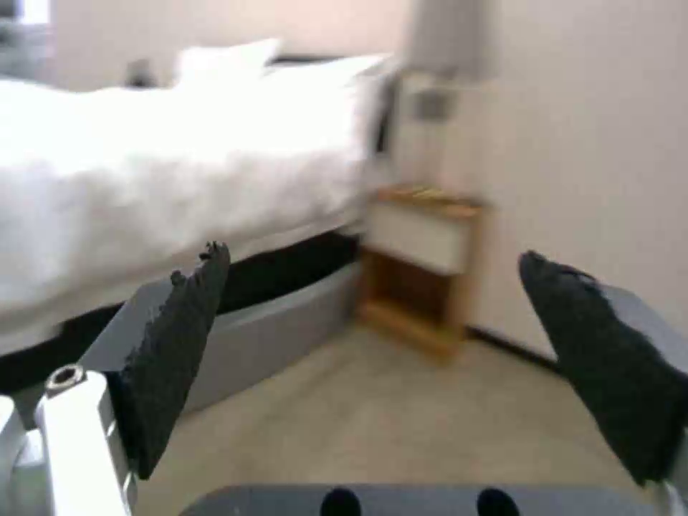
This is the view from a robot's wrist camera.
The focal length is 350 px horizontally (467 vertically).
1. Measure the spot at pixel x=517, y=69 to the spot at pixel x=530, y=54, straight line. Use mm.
54
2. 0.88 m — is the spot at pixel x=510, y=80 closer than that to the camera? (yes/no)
no
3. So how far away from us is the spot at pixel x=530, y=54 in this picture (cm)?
130.2
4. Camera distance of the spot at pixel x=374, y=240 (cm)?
136.2
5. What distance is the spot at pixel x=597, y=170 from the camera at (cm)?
121.9
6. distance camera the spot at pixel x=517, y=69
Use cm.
133.1
